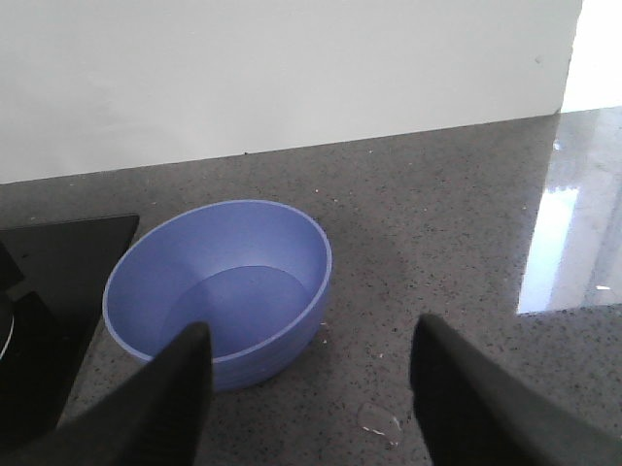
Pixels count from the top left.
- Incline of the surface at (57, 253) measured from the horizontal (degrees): 1
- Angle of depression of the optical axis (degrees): 40
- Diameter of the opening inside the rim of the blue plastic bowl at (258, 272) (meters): 0.14
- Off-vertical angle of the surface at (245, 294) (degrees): 86
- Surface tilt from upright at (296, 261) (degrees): 15
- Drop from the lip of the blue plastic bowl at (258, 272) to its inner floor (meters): 0.06
